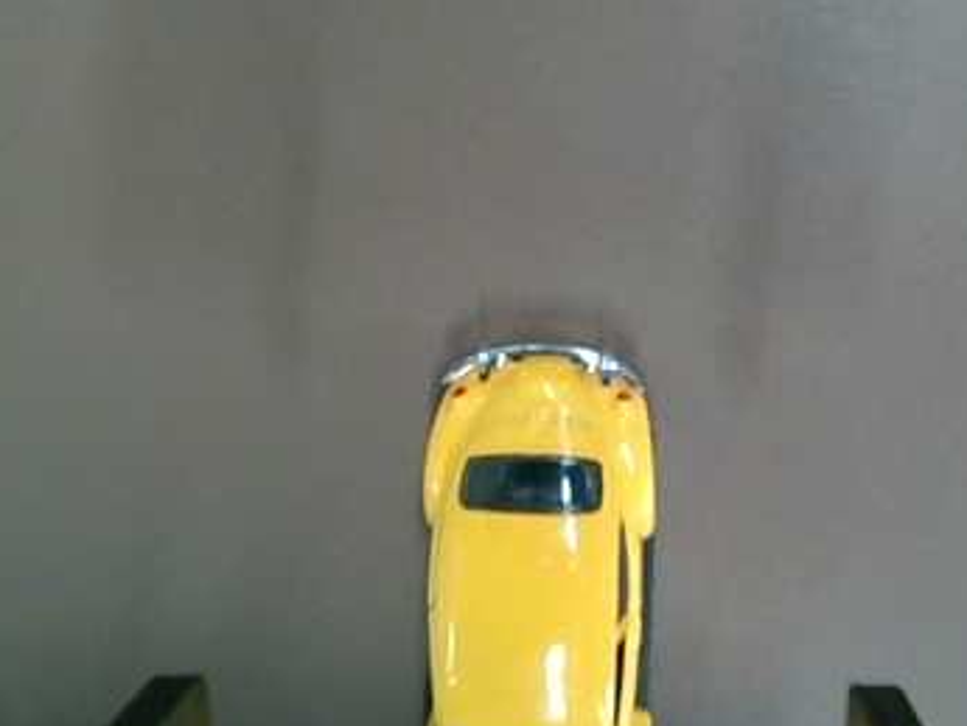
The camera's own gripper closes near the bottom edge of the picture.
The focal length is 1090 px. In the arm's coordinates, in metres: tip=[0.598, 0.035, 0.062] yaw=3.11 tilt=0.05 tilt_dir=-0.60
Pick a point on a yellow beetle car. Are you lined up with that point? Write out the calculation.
Yellow beetle car: pixel (536, 475)
Spot straight below the gripper: (555, 624)
Gap right in the image ≈ -0.004 m
Gap up in the image ≈ 0.027 m
Image right, in the arm's axes = (cos(yaw), sin(yaw)) = (cos(3.11), sin(3.11)) = (-1.000, 0.032)
Image up, in the arm's axes = (-sin(yaw), cos(yaw)) = (-0.032, -1.000)
Move = gap right × image right + gap up × image up = -0.004 × (-1.000, 0.032) + 0.027 × (-0.032, -1.000) = (0.003, -0.027) m
Target = tip + move = (0.598, 0.035) + (0.003, -0.027) = (0.601, 0.008) m
Length of the move = √(0.003² + (-0.027)²) = 0.027 m
Lined up (within 0.02 m)? 0.027 ≥ 0.02, so no
